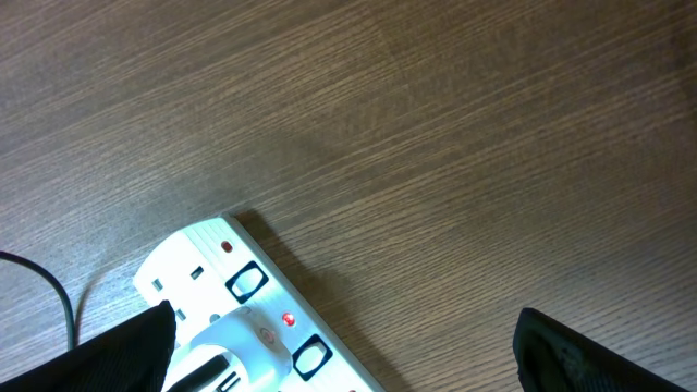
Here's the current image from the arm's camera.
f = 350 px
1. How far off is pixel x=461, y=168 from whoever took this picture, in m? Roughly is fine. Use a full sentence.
Pixel x=461, y=168 sits 0.21 m from the camera.
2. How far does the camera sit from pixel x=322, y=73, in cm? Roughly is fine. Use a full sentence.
Seen from the camera, pixel x=322, y=73 lies at a depth of 22 cm.
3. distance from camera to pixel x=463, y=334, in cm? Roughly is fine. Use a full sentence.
In this image, the depth of pixel x=463, y=334 is roughly 20 cm.
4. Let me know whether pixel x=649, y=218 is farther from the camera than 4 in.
Yes
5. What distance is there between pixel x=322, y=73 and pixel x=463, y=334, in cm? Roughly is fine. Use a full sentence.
Pixel x=322, y=73 and pixel x=463, y=334 are 18 cm apart.
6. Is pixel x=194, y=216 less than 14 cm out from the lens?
No
